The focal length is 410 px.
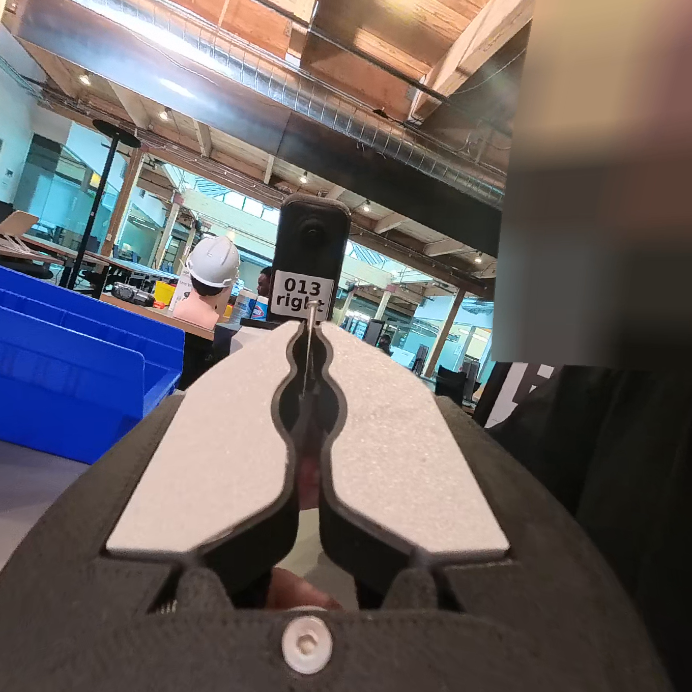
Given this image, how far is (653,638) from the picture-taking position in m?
0.236

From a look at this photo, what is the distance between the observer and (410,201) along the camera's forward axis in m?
4.564

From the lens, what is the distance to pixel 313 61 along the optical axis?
385.7cm

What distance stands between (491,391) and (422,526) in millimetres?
738

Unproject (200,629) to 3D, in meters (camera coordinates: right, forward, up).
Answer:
(-0.018, 0.048, -0.035)

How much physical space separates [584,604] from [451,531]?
0.019 meters

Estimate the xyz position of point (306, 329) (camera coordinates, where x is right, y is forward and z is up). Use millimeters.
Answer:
(-12, 122, 5)

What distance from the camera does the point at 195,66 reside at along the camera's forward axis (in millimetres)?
3877

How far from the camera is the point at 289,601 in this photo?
21.5cm

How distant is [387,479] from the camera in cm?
7.5

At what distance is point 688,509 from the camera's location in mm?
247

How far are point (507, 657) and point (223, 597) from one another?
0.036 meters

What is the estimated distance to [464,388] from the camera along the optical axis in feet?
8.960

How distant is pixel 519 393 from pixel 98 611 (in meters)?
0.714

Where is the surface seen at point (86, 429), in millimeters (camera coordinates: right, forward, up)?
(-203, 299, -66)

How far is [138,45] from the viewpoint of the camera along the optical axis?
375.1 centimetres

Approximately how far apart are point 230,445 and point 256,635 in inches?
1.44
